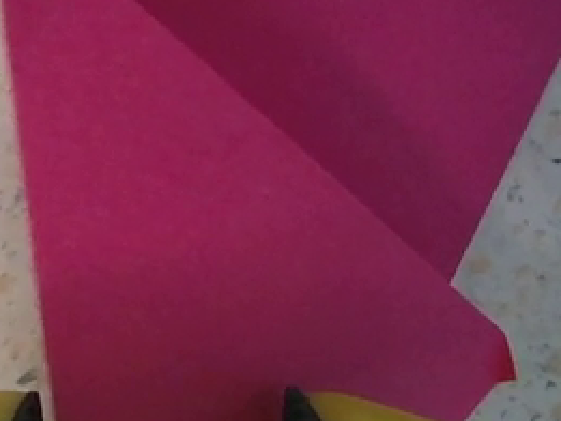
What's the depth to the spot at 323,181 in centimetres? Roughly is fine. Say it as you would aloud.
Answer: twelve centimetres
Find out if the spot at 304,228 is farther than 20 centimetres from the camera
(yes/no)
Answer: no
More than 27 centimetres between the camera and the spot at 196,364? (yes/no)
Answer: no
